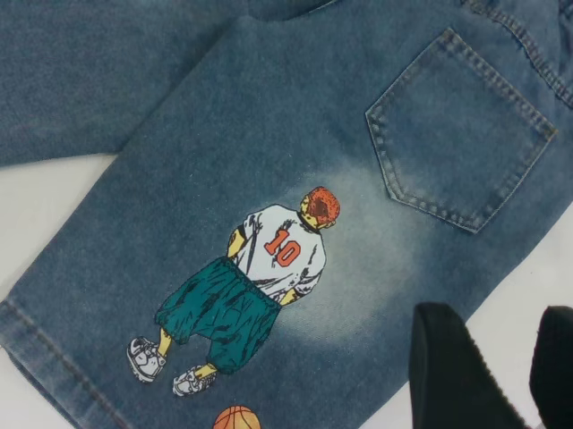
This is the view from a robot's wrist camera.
1. Tell which is farther away: pixel 129,266 or pixel 355,80.
A: pixel 355,80
B: pixel 129,266
A: pixel 355,80
2. Tell which is farther away: pixel 473,65 or pixel 207,94.
A: pixel 473,65
B: pixel 207,94
A: pixel 473,65
3. Pixel 212,270 is how far from pixel 129,266?
A: 17mm
B: 49mm
C: 29mm
D: 10mm
B: 49mm
